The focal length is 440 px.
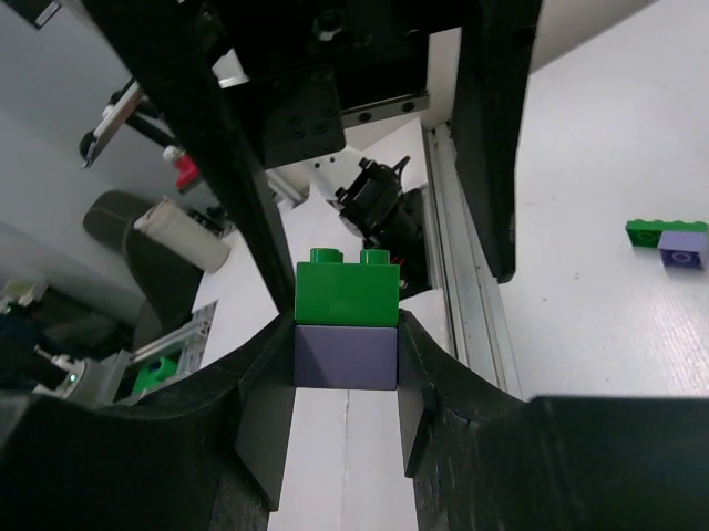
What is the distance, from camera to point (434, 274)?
1.882 feet

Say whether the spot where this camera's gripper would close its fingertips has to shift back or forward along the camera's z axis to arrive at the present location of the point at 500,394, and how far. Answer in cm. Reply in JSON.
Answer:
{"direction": "back", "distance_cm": 7.2}

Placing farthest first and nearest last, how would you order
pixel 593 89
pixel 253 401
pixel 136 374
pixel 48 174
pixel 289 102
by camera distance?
pixel 48 174
pixel 136 374
pixel 593 89
pixel 289 102
pixel 253 401

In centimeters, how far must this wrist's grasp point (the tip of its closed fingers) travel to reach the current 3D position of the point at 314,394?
48.3

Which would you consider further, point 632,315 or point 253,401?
point 632,315

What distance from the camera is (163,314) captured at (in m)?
1.767

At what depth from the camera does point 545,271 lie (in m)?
0.478

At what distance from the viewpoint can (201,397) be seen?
0.242 ft

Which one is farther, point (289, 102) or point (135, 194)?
point (135, 194)

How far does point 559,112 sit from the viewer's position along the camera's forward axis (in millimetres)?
602

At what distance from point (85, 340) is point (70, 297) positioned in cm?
29.8

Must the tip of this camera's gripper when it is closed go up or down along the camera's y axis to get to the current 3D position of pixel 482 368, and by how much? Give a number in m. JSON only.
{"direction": "down", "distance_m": 0.095}

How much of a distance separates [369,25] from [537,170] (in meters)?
0.479

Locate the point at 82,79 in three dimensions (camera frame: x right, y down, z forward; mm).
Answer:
(-1518, -989, 2315)

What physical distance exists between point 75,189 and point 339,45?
2.988 meters

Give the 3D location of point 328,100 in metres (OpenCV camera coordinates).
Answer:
(-0.014, -0.063, 0.167)

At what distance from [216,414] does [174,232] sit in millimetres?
933

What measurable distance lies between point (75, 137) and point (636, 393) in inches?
117.12

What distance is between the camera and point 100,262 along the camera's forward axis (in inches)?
102.30

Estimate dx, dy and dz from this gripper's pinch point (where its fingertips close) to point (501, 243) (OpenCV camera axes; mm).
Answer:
(54, -26, 5)

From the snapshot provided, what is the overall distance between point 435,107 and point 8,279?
285.1cm

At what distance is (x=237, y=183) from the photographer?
0.453ft

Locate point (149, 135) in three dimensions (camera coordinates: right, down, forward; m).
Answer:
(-0.716, -0.423, 1.436)

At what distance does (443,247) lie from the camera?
1.973ft

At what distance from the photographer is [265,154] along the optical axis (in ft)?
0.590

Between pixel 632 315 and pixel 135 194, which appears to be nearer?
pixel 632 315

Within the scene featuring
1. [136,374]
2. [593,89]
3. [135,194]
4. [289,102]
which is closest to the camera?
[289,102]
